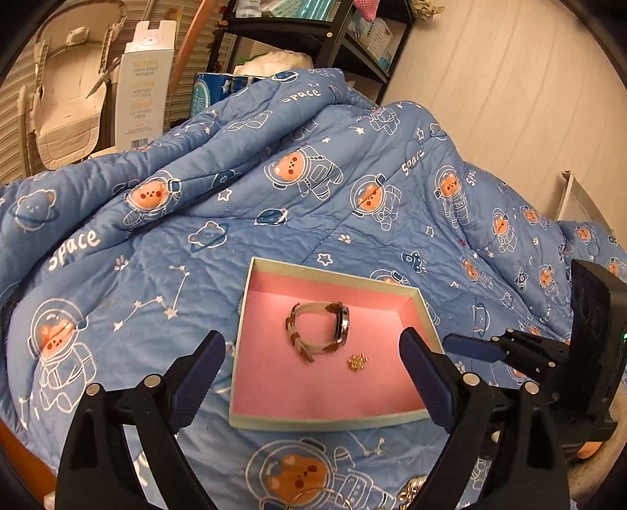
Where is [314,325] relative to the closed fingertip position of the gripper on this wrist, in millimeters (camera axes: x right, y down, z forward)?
(1, 31, 122)

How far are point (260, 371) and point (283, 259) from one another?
0.15 metres

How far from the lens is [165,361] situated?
164 mm

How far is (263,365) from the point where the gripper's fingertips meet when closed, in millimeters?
101

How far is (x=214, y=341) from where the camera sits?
98 millimetres

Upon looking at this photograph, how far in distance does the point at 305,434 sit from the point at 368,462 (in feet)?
0.21

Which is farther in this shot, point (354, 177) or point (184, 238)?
point (354, 177)

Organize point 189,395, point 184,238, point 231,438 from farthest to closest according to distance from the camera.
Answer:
point 184,238
point 231,438
point 189,395

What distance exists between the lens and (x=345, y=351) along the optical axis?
240mm

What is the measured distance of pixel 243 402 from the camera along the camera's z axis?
0.558 ft

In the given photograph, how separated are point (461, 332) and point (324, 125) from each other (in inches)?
16.28

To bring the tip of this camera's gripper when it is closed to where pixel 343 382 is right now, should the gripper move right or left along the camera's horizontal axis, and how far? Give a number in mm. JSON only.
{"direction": "right", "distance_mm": 30}

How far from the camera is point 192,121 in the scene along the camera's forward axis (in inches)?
13.04

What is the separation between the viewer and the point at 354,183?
0.38 meters

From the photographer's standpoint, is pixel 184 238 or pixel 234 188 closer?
pixel 184 238

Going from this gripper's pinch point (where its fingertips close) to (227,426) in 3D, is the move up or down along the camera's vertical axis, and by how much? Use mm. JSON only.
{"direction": "down", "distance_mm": 91}

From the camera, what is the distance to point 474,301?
0.37m

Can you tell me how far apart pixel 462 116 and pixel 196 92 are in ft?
4.15

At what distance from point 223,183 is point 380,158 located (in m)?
0.26

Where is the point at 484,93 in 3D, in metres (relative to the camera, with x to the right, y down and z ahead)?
(0.924, -0.915, 0.788)

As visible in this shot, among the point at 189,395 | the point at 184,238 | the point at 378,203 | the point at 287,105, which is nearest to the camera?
the point at 189,395

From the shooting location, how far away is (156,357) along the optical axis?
0.531ft

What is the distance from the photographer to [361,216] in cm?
39.3

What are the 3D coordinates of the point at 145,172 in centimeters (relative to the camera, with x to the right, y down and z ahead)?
(-21.7, -12.0, 24.0)

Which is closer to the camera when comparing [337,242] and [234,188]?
[234,188]

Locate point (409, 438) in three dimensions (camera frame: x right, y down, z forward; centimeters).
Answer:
(9.5, 17.1, 17.7)

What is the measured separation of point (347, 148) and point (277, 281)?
0.23 meters
